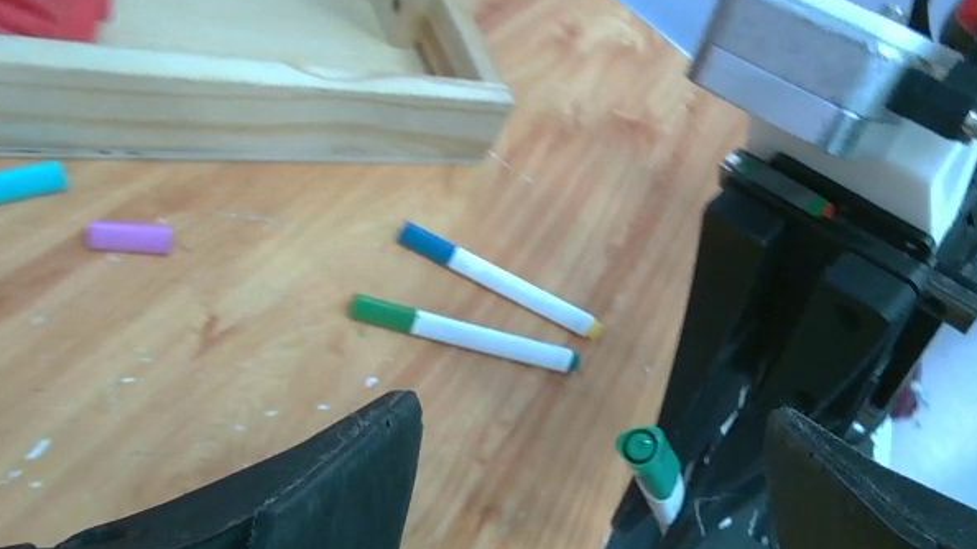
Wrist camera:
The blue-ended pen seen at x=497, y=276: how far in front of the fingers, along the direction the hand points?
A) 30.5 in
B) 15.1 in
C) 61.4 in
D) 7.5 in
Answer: D)
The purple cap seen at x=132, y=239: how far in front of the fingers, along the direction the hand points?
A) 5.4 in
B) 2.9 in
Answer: A)
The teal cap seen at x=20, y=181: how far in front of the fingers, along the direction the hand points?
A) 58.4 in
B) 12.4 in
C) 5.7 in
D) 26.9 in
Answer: C)
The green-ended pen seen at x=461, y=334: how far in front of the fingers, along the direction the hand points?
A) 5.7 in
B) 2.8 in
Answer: A)
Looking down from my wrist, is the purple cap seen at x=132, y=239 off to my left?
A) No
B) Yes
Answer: B)
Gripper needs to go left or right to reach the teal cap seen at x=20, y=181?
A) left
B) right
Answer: A)
